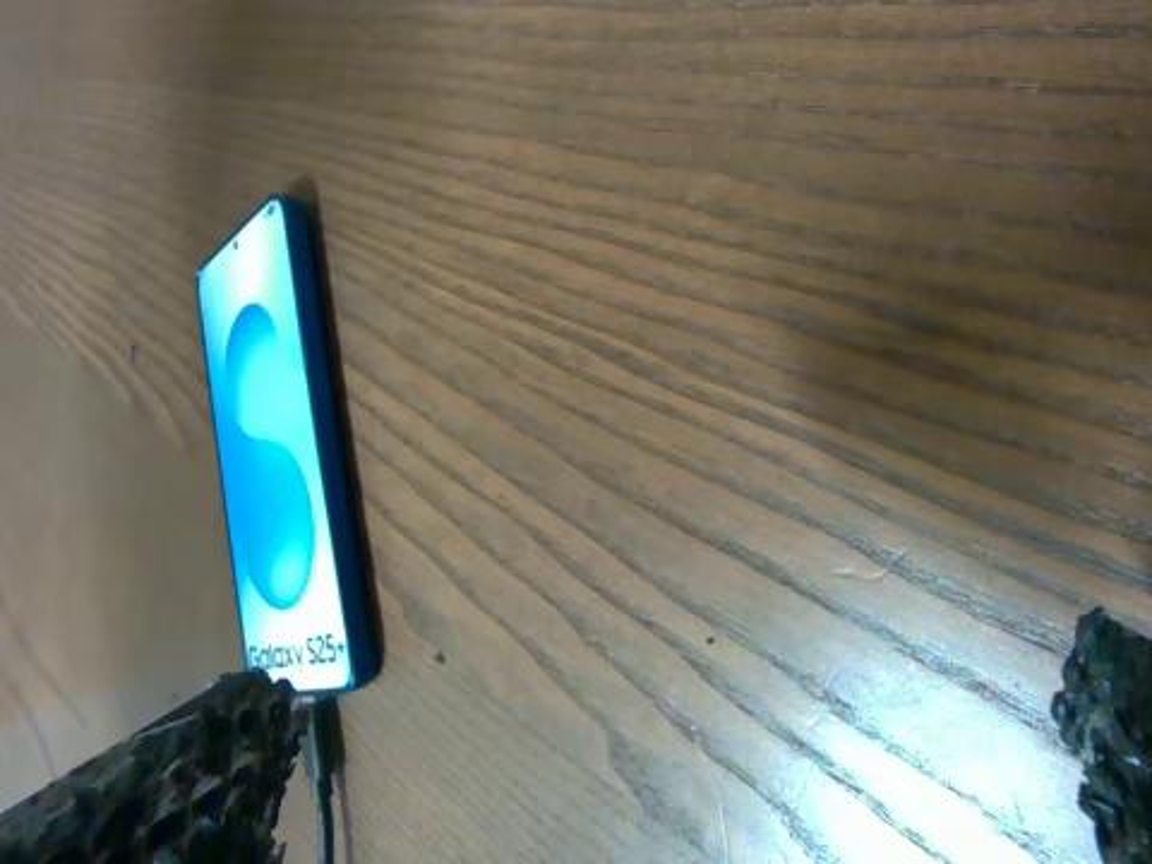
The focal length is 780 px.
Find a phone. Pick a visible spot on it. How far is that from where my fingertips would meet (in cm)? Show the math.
Where the fingertips would meet: pixel (643, 714), depth ≈ 9.5 cm
Phone: pixel (265, 315), depth ≈ 25.6 cm
Ahead = object depth − fingertip depth = 25.6 − 9.5 = 16.1 cm
Right of the fingertips ≈ -12.5 cm
Down from the fingertips ≈ -7.2 cm
Straight-line distance = √(ahead² + right² + down²) = √(16.1² + (-12.5)² + (-7.2)²) = 21.6 cm
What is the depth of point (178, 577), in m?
0.33
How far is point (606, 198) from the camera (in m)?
0.17
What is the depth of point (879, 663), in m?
0.14
